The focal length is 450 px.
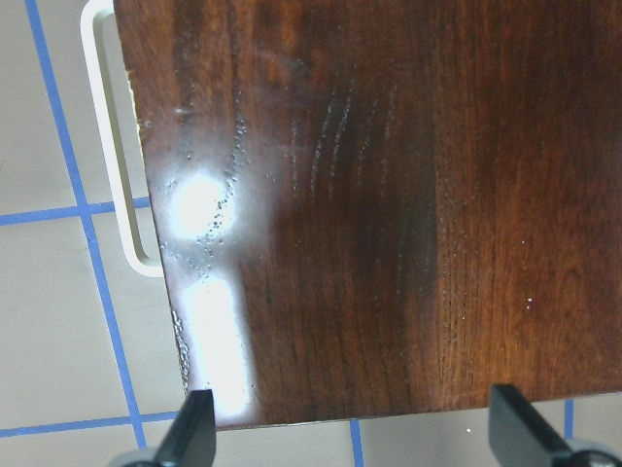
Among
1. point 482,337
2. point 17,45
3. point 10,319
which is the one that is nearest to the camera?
point 482,337

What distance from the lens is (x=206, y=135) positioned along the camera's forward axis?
22.7cm

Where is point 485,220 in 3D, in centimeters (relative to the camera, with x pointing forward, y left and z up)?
(23.9, -9.0, 0.7)

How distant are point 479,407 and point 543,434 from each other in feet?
0.551

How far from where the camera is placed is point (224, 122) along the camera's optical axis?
0.226 meters

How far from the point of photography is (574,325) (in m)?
0.254

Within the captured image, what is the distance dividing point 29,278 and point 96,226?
0.310 ft

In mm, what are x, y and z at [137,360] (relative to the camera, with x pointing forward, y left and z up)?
(490, 194, -139)

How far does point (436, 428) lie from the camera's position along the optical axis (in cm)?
50.0

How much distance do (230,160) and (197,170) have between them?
0.72 inches

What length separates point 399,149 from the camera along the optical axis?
0.229 metres

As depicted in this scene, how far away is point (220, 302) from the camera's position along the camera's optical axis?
25.0 cm

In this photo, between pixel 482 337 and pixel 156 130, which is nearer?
pixel 156 130

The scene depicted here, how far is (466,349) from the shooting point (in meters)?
0.258

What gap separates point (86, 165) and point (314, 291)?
0.307 meters

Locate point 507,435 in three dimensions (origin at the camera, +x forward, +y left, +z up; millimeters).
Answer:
(132, -57, -59)

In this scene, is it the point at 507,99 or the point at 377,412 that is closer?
the point at 507,99

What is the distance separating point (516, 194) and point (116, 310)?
409mm

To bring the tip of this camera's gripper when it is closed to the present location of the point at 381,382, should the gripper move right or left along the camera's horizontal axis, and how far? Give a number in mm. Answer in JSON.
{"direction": "right", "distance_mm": 27}

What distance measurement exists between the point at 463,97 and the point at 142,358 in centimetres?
42.5

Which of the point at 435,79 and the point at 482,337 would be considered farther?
the point at 482,337

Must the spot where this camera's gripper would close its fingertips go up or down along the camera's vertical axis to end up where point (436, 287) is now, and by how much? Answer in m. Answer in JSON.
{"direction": "up", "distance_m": 0.028}

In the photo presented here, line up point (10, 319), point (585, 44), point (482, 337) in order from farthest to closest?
point (10, 319)
point (482, 337)
point (585, 44)

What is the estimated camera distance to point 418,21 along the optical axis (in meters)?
0.214

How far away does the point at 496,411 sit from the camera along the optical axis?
5.50 inches

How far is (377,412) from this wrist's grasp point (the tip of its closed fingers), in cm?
12.0

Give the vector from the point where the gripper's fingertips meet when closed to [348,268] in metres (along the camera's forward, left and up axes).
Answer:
(0.085, -0.006, 0.039)
